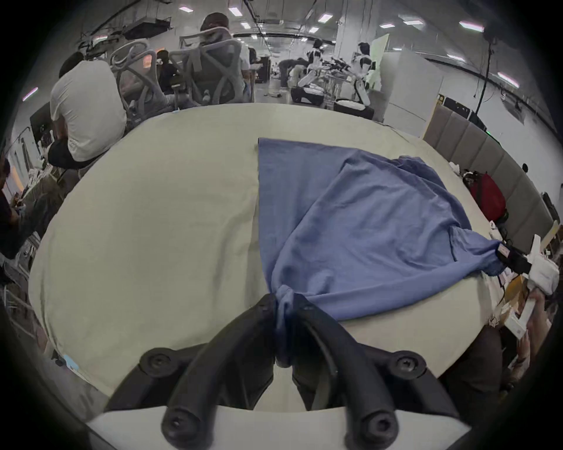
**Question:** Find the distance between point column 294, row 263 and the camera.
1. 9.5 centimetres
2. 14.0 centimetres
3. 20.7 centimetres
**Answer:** 3

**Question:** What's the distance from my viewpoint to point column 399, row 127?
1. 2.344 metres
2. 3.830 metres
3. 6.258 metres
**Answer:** 1

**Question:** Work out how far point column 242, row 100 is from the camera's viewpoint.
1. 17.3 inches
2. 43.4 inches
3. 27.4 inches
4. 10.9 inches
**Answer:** 2

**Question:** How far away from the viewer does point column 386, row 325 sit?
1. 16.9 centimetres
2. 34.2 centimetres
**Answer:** 1

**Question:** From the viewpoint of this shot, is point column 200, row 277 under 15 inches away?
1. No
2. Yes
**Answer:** 2

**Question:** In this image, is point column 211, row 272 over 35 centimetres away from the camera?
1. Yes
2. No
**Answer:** 2

